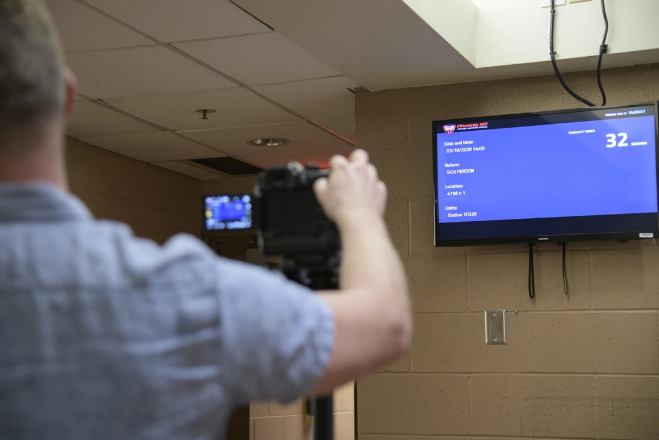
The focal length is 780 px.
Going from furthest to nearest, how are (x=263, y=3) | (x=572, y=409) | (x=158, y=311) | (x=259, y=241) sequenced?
(x=572, y=409) → (x=263, y=3) → (x=259, y=241) → (x=158, y=311)

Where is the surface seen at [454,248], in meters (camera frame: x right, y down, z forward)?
(0.56, 0.13, 3.52)

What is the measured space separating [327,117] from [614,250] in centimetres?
171

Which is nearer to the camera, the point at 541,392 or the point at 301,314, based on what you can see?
the point at 301,314

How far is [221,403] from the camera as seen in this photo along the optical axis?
668 millimetres

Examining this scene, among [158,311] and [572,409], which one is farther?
[572,409]

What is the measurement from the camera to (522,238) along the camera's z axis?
322 centimetres

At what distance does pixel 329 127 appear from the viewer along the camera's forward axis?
4.51 metres

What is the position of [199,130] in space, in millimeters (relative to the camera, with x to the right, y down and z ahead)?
(-759, -523, 4579)

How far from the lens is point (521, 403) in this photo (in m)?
3.34

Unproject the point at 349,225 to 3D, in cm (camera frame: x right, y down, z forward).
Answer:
(2, 1, 81)

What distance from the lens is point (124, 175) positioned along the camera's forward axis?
5.26 m

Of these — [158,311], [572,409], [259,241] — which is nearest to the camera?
[158,311]

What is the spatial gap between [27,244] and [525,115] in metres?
2.86

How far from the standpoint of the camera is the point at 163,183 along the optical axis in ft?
18.6

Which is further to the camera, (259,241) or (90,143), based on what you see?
(90,143)

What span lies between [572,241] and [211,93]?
6.09 feet

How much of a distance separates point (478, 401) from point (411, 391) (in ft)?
1.00

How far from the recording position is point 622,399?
3198mm

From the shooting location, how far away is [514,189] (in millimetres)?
3236

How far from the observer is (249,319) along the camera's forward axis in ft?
2.13

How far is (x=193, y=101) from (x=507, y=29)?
1.61m

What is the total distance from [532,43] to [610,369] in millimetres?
1387
